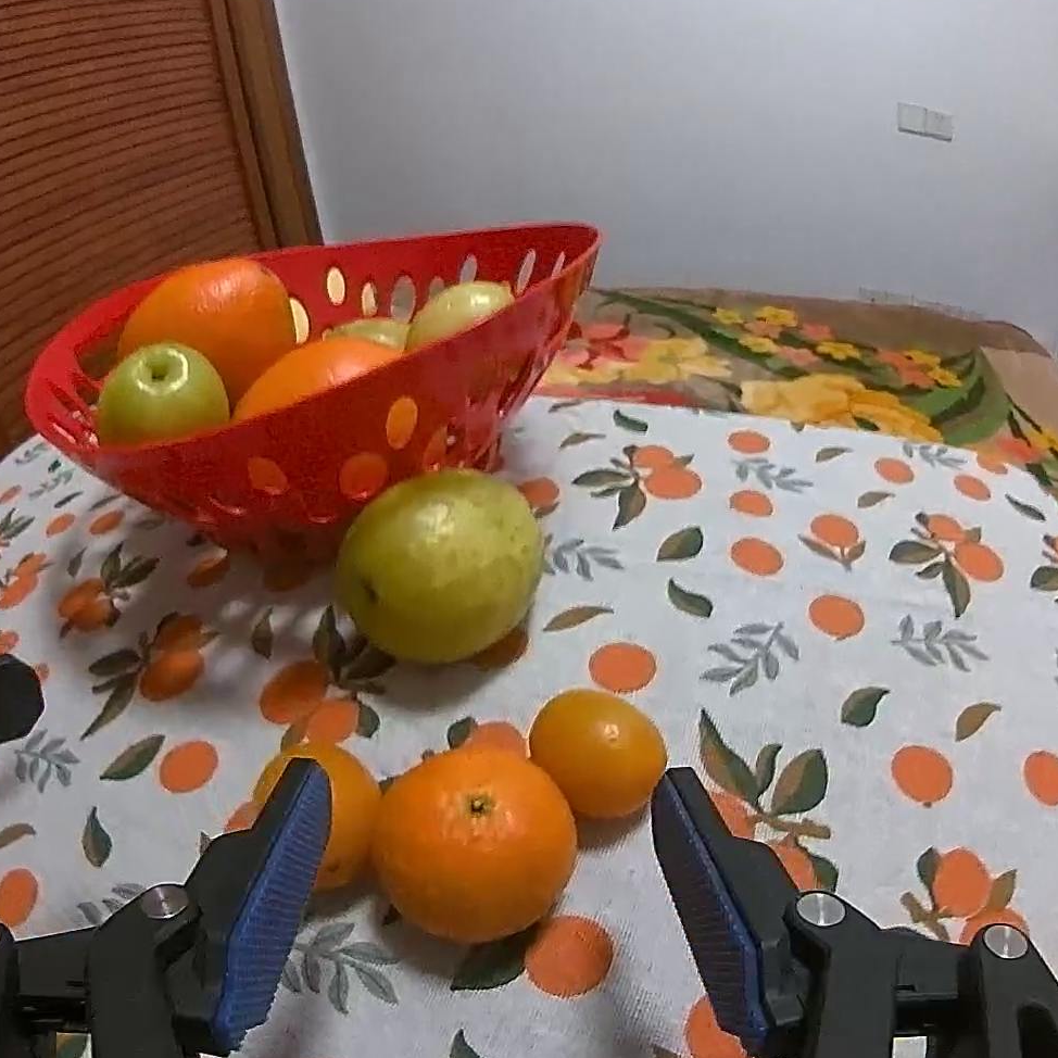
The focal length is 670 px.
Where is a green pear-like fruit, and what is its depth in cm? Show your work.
Location: (438, 564)
Endpoints: (354, 626), (530, 508)
Size in the image = √((530 − 354)² + (626 − 508)²) = 212 px
Physical size ≈ 6.4 cm
Depth = focal length × physical size ÷ size in the image = 670 × 6.4 ÷ 212 = 20.2 cm
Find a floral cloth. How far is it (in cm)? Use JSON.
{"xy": [834, 359], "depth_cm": 98.0}
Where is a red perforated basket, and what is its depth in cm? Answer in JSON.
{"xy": [290, 467], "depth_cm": 18.5}
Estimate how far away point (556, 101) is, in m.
1.56
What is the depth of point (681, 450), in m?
0.30
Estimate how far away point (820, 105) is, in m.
1.31
